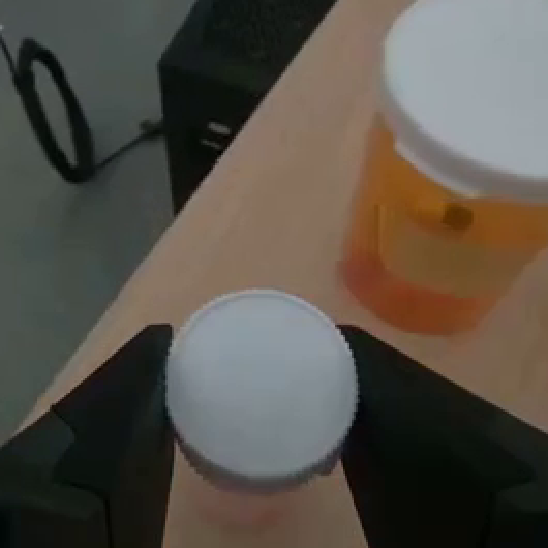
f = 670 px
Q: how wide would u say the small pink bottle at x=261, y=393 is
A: ~0.027 m.
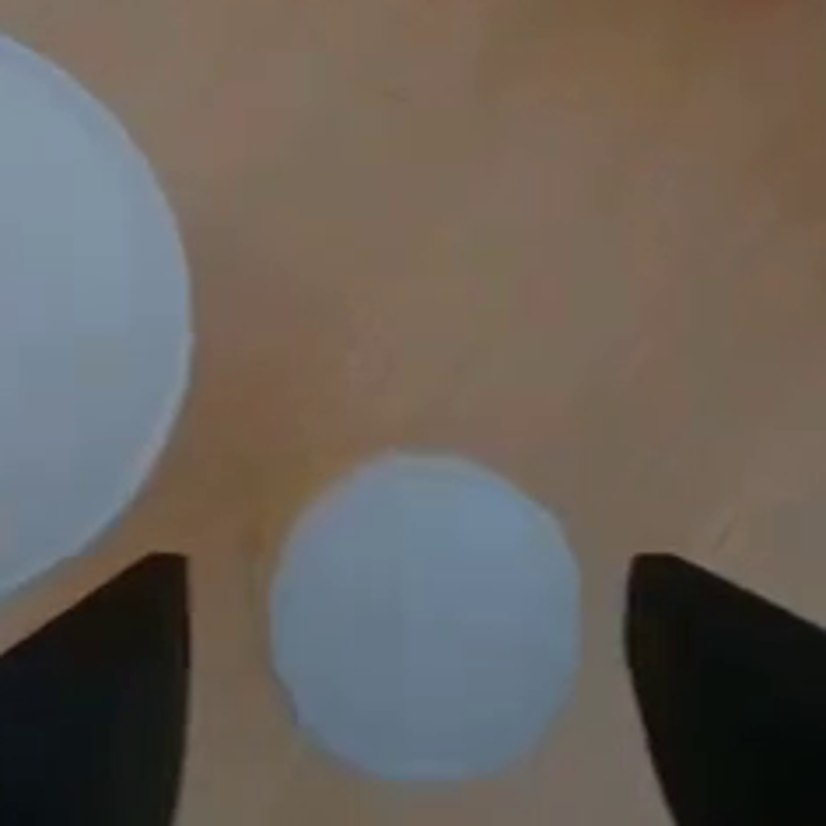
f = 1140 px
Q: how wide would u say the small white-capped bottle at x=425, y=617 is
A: ~0.025 m.
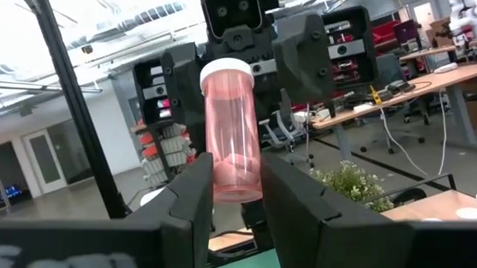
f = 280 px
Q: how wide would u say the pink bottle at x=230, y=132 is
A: ~0.021 m.
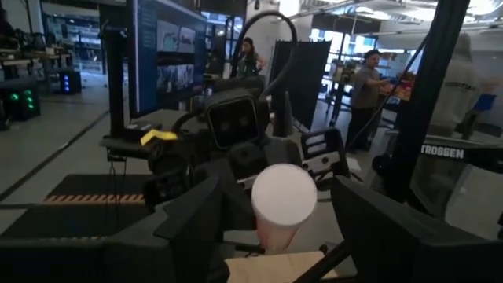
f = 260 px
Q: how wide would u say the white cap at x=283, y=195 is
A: ~0.023 m.
